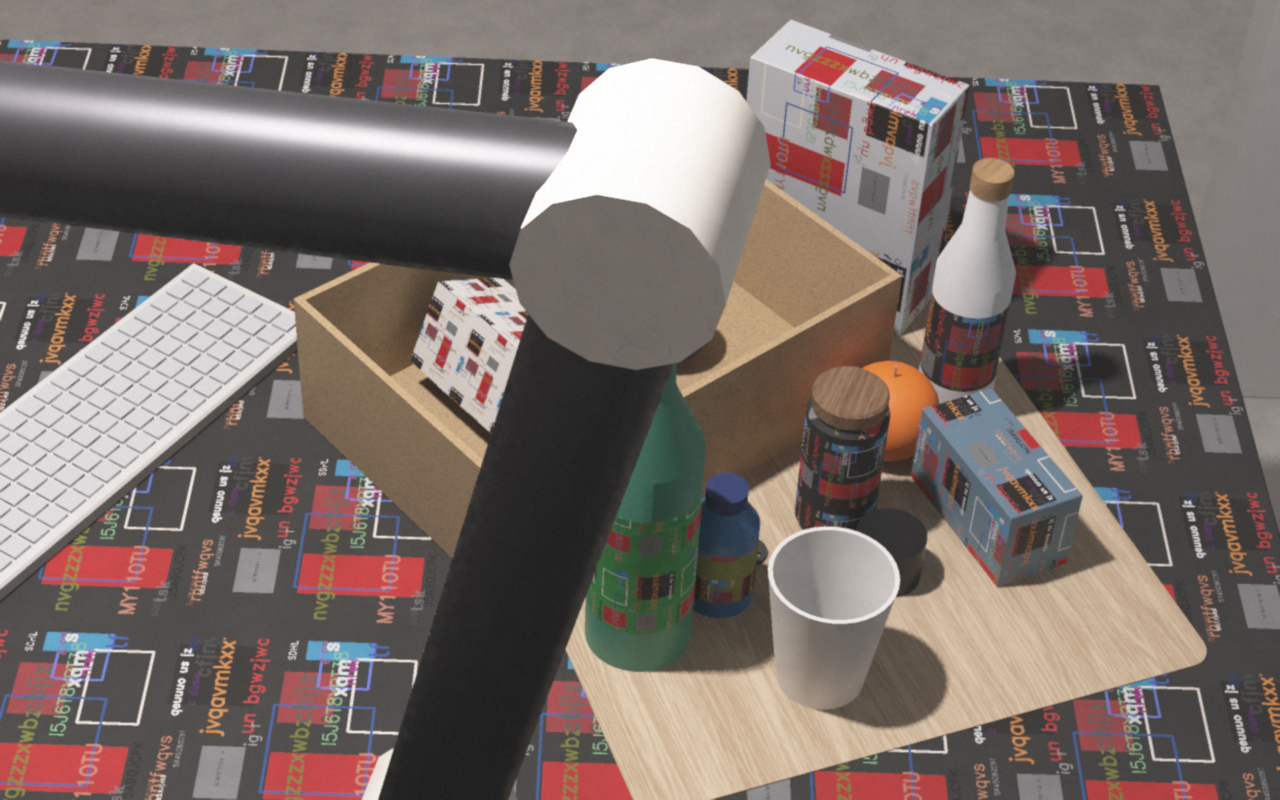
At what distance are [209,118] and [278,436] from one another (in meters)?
0.79

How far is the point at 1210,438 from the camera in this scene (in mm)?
1795

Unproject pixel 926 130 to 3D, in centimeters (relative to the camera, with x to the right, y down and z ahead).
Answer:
(21.8, -20.5, 173.0)

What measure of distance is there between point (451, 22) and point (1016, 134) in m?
1.85

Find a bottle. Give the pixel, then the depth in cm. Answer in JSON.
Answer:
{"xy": [726, 548], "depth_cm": 158.5}

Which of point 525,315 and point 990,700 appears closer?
point 990,700

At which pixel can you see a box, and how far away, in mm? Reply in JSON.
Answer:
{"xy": [863, 147], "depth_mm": 1773}

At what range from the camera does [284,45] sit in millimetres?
3710

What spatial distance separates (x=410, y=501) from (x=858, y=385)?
0.34m

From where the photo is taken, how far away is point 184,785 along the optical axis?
4.949 feet

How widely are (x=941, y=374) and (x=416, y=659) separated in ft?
1.53

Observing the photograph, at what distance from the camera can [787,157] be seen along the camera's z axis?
1.82m

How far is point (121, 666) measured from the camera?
1.58 m

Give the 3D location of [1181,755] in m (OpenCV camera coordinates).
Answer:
(0.371, 0.244, 1.560)

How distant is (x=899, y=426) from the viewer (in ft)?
5.62

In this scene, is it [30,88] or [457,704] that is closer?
[30,88]

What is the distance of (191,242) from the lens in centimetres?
192.5

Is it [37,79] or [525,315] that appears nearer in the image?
[37,79]

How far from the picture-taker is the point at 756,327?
186.6 cm
